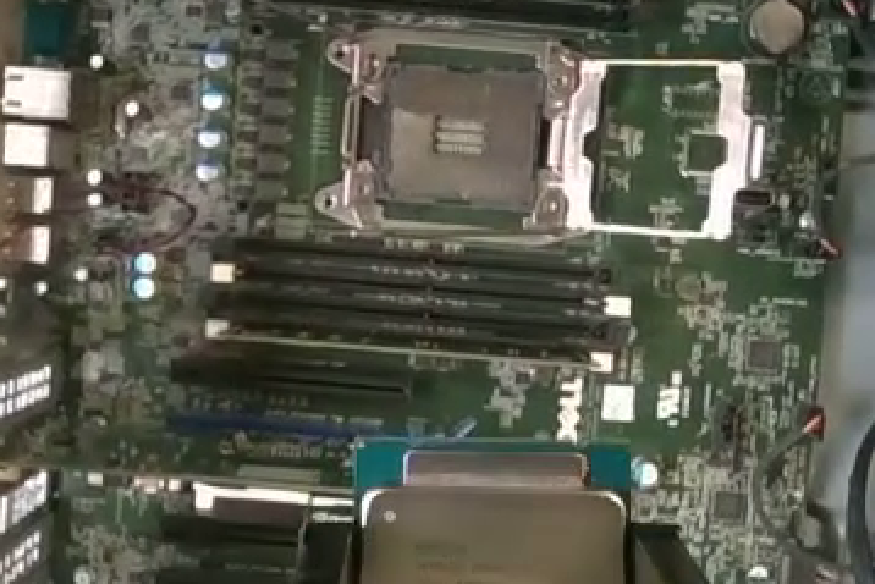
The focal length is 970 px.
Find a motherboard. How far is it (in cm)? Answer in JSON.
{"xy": [441, 164], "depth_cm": 36.1}
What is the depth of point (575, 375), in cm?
36.7
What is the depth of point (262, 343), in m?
0.36
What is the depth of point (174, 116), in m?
0.36
